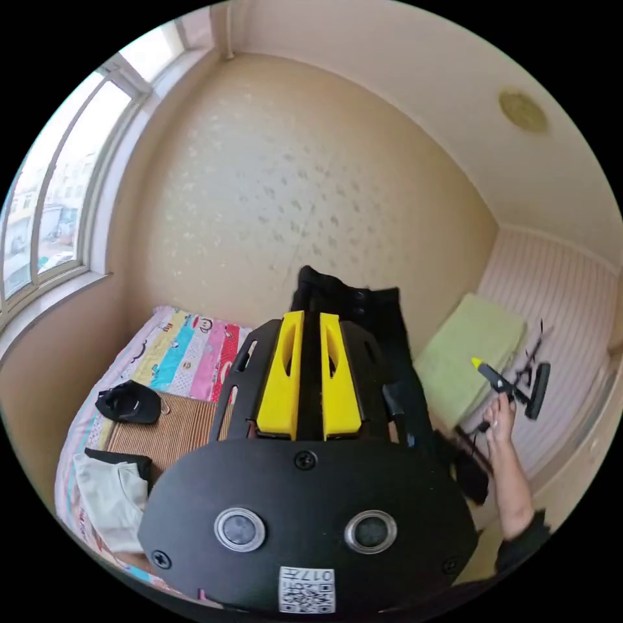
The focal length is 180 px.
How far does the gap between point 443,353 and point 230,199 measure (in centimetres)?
257.5

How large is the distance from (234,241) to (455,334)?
2421 mm

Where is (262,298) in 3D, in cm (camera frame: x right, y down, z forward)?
(-41.2, -14.5, 137.5)

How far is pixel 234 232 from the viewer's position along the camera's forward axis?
3.780ft

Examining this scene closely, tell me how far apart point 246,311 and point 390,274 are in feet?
4.178

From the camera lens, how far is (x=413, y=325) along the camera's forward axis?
181.3cm

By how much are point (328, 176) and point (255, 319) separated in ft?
4.104

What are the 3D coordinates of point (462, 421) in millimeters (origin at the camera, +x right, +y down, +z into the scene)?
(1541, 1089, 1351)

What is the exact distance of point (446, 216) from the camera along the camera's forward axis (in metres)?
1.399

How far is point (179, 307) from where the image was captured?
123.8 cm

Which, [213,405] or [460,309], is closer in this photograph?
[213,405]

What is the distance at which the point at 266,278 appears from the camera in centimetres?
132.7

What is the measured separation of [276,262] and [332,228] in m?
0.493

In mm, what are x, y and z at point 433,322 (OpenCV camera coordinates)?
(1369, 53, 1871)

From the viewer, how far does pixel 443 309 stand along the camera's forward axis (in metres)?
1.835

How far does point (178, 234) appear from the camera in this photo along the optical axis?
1.046m

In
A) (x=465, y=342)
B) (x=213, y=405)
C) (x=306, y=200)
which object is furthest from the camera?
(x=465, y=342)

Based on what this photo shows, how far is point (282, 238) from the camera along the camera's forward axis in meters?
1.242

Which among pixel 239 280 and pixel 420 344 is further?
pixel 420 344

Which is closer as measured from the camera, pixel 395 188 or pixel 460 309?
pixel 395 188

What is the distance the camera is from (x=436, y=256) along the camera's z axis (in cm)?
154.8

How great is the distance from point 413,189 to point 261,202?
130.3cm

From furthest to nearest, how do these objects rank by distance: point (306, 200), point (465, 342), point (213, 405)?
point (465, 342) > point (306, 200) > point (213, 405)
